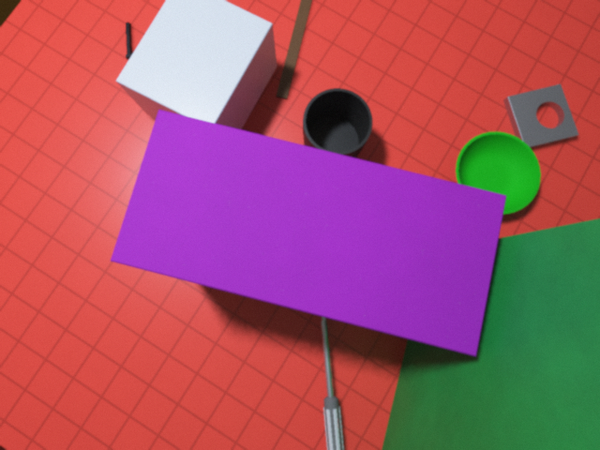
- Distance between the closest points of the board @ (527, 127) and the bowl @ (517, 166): 1.1 centimeters
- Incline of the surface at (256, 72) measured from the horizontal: 90°
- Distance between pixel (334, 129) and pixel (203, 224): 22.7 centimeters
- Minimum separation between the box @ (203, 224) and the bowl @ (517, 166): 4.5 centimeters
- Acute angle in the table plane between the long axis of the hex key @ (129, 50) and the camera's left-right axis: 85°
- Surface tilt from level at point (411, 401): 90°
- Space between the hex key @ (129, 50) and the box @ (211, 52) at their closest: 3.7 centimeters
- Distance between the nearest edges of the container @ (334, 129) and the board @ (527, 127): 16.6 centimeters
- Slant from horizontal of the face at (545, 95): 0°
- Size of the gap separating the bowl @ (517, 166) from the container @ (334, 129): 9.6 centimeters
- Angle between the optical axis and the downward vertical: 8°
